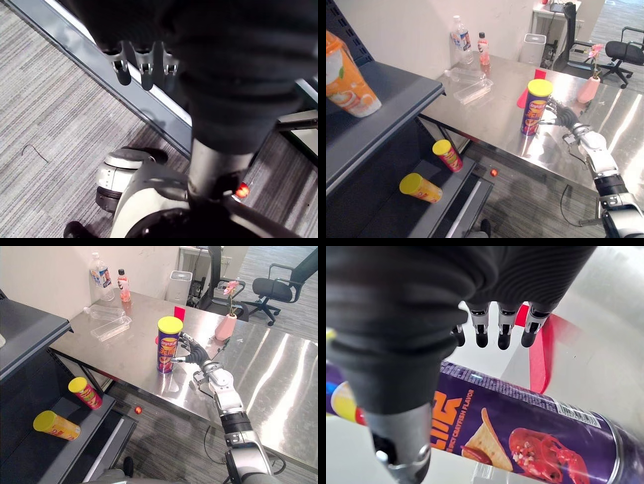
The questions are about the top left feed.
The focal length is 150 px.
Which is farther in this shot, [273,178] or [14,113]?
[273,178]

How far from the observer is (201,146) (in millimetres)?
75

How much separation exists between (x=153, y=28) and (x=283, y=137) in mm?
827

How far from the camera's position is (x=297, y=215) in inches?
25.40

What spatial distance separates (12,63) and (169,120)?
2.015 feet

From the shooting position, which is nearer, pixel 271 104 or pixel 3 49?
pixel 271 104

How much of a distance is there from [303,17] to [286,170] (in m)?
0.835

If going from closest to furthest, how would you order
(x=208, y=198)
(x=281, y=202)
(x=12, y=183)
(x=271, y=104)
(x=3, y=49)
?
(x=271, y=104) → (x=208, y=198) → (x=12, y=183) → (x=3, y=49) → (x=281, y=202)

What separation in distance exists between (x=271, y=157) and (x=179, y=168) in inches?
16.42

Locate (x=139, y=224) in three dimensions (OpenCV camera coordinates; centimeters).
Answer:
(-1.9, 8.1, 12.1)

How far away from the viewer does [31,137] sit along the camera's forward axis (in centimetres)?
52.1

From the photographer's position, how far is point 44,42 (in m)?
0.566

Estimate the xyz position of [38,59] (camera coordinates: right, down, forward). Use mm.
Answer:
(-467, -240, 556)

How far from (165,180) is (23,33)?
776 millimetres

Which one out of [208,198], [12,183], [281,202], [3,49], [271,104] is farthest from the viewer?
[281,202]

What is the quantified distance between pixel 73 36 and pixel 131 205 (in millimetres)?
525

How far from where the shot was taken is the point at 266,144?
65.6 centimetres

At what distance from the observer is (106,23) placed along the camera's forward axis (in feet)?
0.244

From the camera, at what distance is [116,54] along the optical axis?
132 mm

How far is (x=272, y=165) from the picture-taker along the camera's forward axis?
25.61 inches

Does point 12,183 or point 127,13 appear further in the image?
point 12,183

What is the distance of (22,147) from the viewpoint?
512 mm

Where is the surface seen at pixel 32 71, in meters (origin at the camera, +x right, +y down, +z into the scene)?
(-0.479, -0.195, 0.549)
